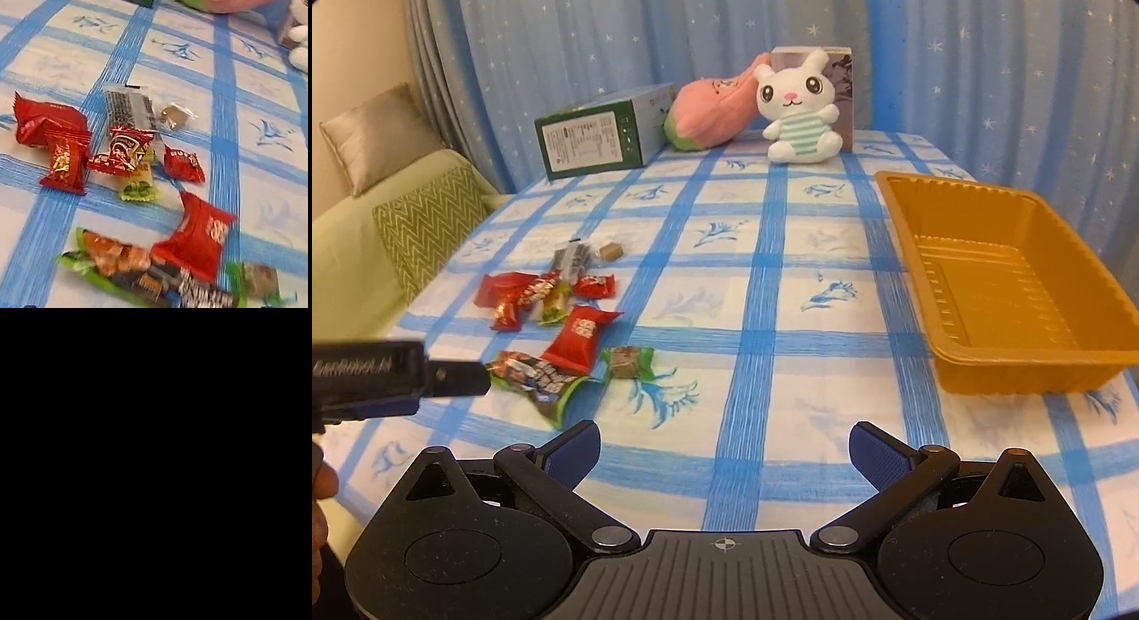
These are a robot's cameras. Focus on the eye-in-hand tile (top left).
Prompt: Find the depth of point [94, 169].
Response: 277 millimeters

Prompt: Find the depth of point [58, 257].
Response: 233 millimeters

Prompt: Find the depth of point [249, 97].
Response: 466 millimeters

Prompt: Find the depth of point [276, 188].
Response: 355 millimeters

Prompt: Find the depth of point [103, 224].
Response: 264 millimeters

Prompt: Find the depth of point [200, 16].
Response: 634 millimeters

